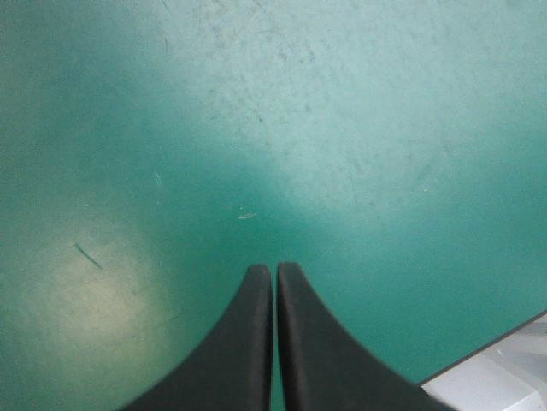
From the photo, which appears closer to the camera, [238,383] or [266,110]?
[238,383]

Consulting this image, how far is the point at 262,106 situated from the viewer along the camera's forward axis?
222 mm

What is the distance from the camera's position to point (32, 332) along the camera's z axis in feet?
0.730

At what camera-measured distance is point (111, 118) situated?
219 mm

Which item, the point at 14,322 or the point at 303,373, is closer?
the point at 303,373

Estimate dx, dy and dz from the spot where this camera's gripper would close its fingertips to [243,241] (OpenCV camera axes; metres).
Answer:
(-0.016, -0.001, 0.105)

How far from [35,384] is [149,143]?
140mm

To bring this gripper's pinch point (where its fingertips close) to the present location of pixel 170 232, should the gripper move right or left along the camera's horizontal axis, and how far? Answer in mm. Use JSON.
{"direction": "left", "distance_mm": 54}

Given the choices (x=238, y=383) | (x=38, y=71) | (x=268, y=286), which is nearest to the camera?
(x=238, y=383)

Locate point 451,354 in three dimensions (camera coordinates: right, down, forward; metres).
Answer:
(0.099, 0.092, 0.232)

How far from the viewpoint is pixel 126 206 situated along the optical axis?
0.726ft

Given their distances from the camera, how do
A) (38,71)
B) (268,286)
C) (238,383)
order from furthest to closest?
(38,71) > (268,286) > (238,383)

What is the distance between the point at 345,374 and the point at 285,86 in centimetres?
17.5

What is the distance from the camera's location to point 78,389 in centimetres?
22.5

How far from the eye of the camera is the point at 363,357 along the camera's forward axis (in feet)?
0.238

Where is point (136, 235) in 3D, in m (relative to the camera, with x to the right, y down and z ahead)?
(-0.070, 0.027, 0.222)

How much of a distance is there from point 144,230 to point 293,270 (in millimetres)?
133

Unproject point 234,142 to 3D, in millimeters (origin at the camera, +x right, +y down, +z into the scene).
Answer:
(-19, -22, 222)

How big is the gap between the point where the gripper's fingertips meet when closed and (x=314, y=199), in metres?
0.110

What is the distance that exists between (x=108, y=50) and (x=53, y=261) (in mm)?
112

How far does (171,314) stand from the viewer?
225mm

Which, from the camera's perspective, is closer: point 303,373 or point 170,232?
point 303,373

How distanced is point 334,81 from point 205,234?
10.5 centimetres

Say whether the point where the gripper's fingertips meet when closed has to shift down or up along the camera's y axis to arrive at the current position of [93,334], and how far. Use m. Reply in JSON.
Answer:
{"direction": "down", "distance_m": 0.047}

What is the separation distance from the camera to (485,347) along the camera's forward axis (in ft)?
0.766

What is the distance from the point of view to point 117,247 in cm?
22.2
